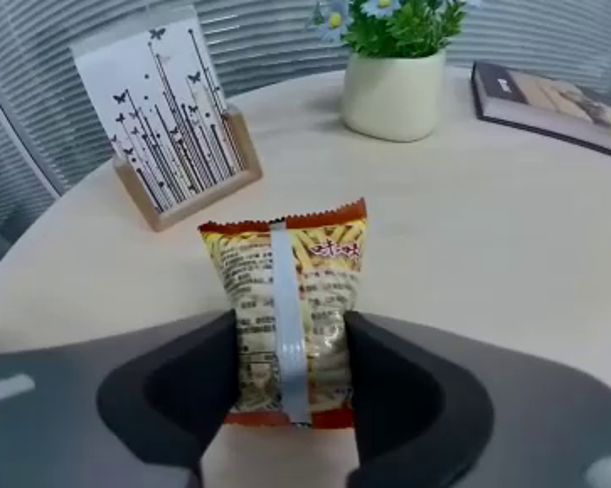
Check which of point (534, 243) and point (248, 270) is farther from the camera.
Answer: point (534, 243)
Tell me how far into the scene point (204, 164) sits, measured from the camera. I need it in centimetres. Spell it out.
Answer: eighteen centimetres
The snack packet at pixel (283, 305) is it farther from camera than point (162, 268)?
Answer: no
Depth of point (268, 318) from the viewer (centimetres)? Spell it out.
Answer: eleven centimetres
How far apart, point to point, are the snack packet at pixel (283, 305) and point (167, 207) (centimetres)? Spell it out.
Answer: thirteen centimetres
